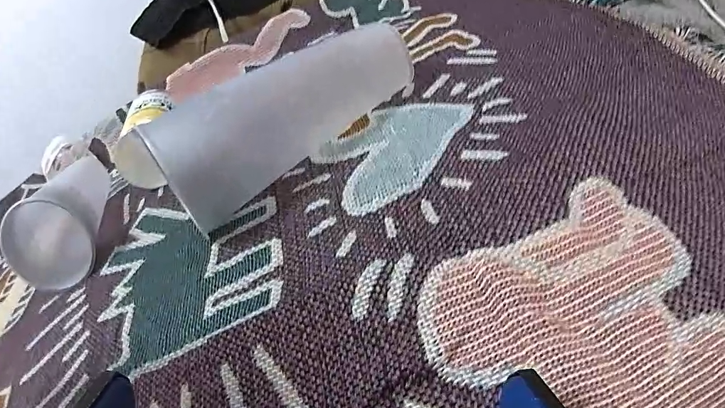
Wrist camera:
Of the large frosted cup at pixel <267, 129> and the smaller frosted cup at pixel <53, 228>, the one with the larger depth is the smaller frosted cup.
Side to side, the width of the large frosted cup at pixel <267, 129> is about 0.067 metres.
The actual distance between the smaller frosted cup at pixel <53, 228> and the large frosted cup at pixel <267, 129> is close to 0.197 metres.
